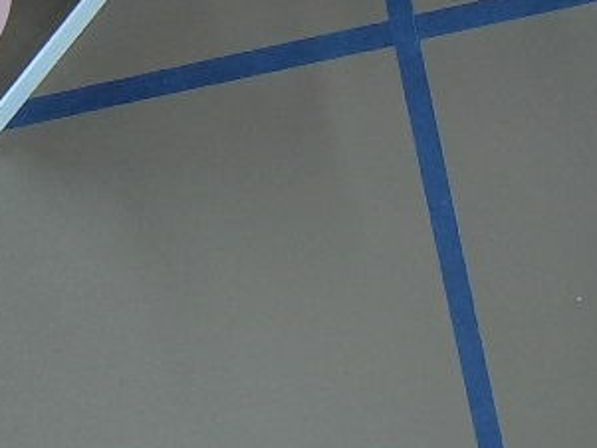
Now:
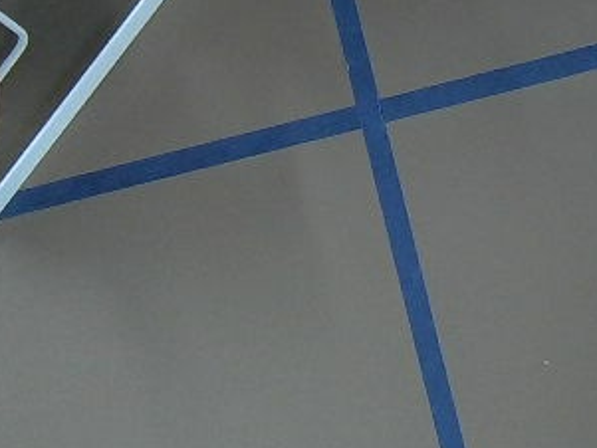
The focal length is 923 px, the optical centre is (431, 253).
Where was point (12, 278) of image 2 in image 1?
[20, 191]
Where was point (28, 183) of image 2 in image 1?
[39, 91]
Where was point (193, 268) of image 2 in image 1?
[211, 187]
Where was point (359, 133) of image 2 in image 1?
[392, 51]
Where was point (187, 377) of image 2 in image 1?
[202, 301]
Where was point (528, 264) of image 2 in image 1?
[564, 195]
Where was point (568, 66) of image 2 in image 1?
out of view
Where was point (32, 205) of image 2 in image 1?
[43, 114]
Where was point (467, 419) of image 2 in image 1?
[493, 355]
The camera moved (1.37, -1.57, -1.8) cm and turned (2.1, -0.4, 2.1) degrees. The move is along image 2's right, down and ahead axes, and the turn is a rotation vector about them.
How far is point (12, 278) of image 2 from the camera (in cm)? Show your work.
Match in image 1: (20, 191)
Lens distortion: small
With the camera's turn undone = (20, 191) rotated by (-2.1, 0.4, -2.1) degrees = (27, 240)
Shift in y = 240 − 278 = -38 px
Pixels from centre = 240 − 253 = -13 px
Depth = (focal length × move down − pixels from centre × move ahead) ÷ shift = (923 × (-1.57) − (-13) × (-1.8)) ÷ (-38) = (-1449.11 − 23.4) ÷ (-38) = -1472.51 ÷ (-38) = 38.8 cm
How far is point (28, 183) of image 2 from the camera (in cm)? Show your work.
Match in image 1: (39, 91)
Lens distortion: small
With the camera's turn undone = (39, 91) rotated by (-2.1, 0.4, -2.1) degrees = (44, 140)
Shift in y = 140 − 183 = -43 px
Pixels from centre = 140 − 253 = -113 px
Depth = (focal length × move down − pixels from centre × move ahead) ÷ shift = (923 × (-1.57) − (-113) × (-1.8)) ÷ (-43) = (-1449.11 − 203.4) ÷ (-43) = -1652.51 ÷ (-43) = 38.4 cm
